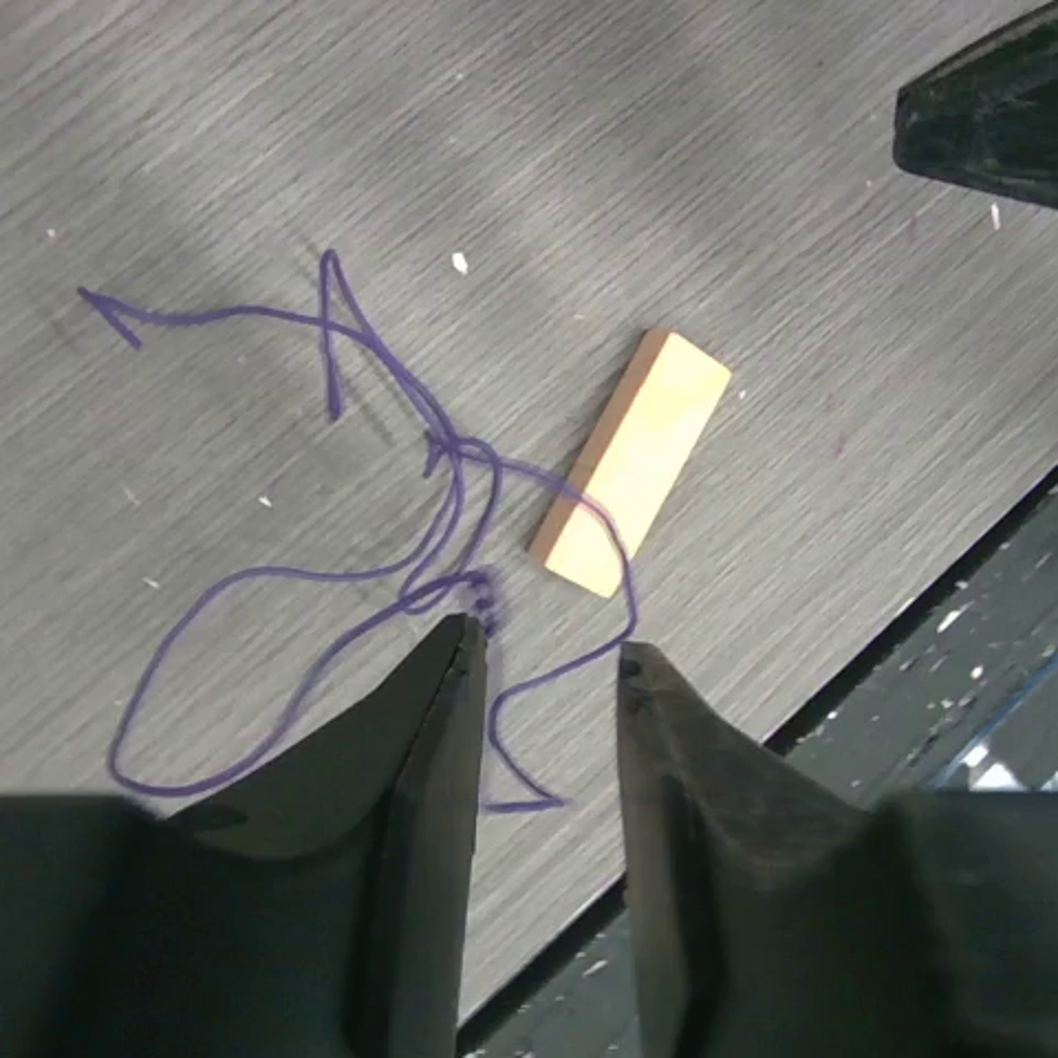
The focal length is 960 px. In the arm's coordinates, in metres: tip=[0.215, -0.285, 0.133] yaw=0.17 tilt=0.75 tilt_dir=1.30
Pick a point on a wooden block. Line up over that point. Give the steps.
Wooden block: pixel (671, 386)
Spot straight below the gripper: (382, 511)
Gap right in the picture ≈ 0.080 m
Gap up in the picture ≈ 0.033 m
Picture right, in the arm's axes = (cos(yaw), sin(yaw)) = (cos(0.17), sin(0.17)) = (0.986, 0.169)
Picture up, in the arm's axes = (-sin(yaw), cos(yaw)) = (-0.169, 0.986)
Move = gap right · picture right + gap up · picture up = 0.080 · (0.986, 0.169) + 0.033 · (-0.169, 0.986) = (0.073, 0.046) m
Target = tip + move = (0.215, -0.285) + (0.073, 0.046) = (0.288, -0.239) m
Distance to move = √(0.073² + 0.046²) = 0.086 m
Lined up before moving (within 0.02 m)? 0.086 ≥ 0.02, so no
